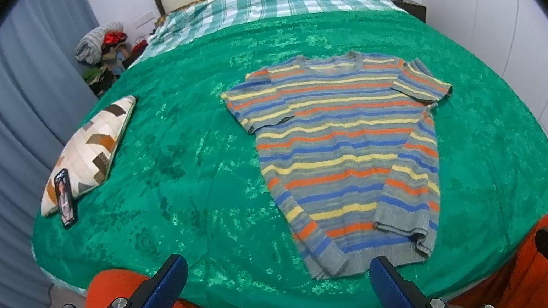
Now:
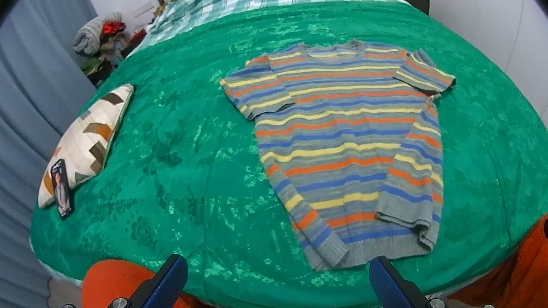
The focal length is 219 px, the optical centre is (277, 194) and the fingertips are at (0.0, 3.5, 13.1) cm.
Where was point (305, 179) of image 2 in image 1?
[305, 191]
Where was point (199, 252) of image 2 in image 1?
[202, 262]
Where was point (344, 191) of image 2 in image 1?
[342, 202]
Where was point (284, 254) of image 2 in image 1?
[284, 264]
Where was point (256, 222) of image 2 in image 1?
[257, 233]
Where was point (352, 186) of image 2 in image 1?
[350, 197]
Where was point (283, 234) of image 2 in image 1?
[284, 245]
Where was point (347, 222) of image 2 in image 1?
[345, 232]
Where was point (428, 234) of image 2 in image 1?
[425, 242]
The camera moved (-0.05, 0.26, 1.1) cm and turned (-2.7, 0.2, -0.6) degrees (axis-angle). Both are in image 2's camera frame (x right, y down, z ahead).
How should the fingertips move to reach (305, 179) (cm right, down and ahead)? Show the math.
In image 1: (305, 191)
Lens distortion: small
Without the rotation = (305, 191) rotated by (2.7, -0.2, 0.6) degrees = (304, 181)
Shift in y = 181 − 179 = 2 px, too small to triangulate
Depth ≈ 33.7 cm
Right of the camera ≈ 4.5 cm
Down from the camera ≈ -2.2 cm
From the fingertips = (right, down, depth) − fingertips = (4.5, -2.2, 33.7) − (0.0, 3.5, 13.1) = (4.5, -5.7, 20.6) cm
Between the fingers? no
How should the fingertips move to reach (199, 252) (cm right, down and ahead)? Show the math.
In image 1: (202, 262)
Lens distortion: small
Without the rotation = (202, 262) rotated by (2.7, -0.2, 0.6) degrees = (202, 250)
Shift in x = 202 − 199 = 3 px, too small to triangulate
Depth ≈ 32.1 cm
Right of the camera ≈ -12.2 cm
Down from the camera ≈ 9.2 cm
From the fingertips = (right, down, depth) − fingertips = (-12.2, 9.2, 32.1) − (0.0, 3.5, 13.1) = (-12.2, 5.7, 19.0) cm
Between the fingers? no
